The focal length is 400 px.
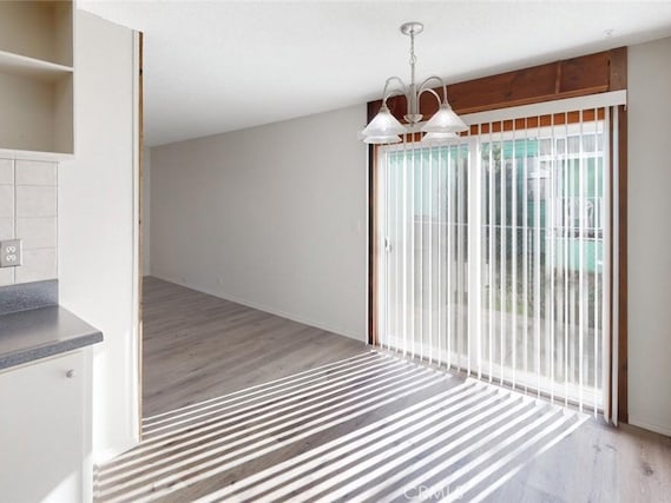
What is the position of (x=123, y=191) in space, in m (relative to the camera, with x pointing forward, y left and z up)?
(2.32, 1.22, 0.35)

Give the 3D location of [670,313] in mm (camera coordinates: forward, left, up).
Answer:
(2479, -2074, -387)

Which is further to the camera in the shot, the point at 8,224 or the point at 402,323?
the point at 402,323

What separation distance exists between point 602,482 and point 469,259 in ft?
5.58

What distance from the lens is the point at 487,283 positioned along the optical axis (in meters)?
3.24

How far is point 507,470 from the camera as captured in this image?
7.15 ft

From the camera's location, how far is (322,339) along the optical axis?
4.37 metres

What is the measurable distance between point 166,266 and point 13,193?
585 centimetres

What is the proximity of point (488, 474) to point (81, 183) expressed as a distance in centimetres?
267

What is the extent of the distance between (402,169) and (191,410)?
105 inches

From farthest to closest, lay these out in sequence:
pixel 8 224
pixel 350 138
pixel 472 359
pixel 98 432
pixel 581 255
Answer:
pixel 350 138 → pixel 472 359 → pixel 581 255 → pixel 98 432 → pixel 8 224

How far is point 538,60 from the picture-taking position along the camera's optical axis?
2851 mm

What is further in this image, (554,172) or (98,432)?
(554,172)

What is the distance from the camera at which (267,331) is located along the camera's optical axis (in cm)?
463

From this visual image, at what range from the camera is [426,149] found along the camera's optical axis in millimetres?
3566

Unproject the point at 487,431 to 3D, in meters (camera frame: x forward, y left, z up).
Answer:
(2.57, -0.97, -1.15)

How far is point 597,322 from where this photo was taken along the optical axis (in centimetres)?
273

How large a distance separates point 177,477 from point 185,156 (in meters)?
5.73

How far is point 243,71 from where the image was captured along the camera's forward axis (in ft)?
10.2

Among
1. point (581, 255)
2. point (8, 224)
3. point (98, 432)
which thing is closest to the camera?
point (8, 224)

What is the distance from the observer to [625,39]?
8.13 ft

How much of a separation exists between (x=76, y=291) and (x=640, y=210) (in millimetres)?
3380
